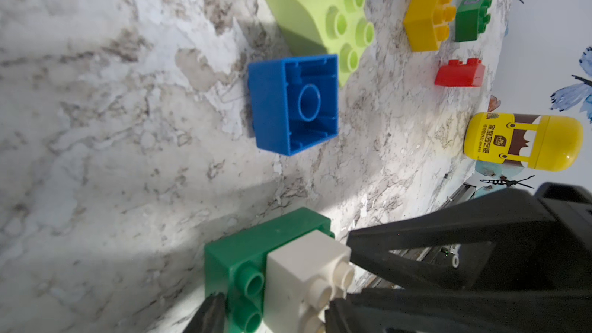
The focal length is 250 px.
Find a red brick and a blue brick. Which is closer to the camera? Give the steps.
Red brick: pixel (458, 73), depth ~ 25.2 cm
Blue brick: pixel (294, 103), depth ~ 9.4 cm
Compare the depths: 9.4 < 25.2
Answer: blue brick
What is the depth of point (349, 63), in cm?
11.5
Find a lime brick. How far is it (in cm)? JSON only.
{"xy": [313, 10], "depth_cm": 9.5}
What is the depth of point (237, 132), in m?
0.10
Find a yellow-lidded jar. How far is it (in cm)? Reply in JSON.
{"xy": [521, 140], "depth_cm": 35.9}
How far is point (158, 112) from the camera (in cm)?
8.3
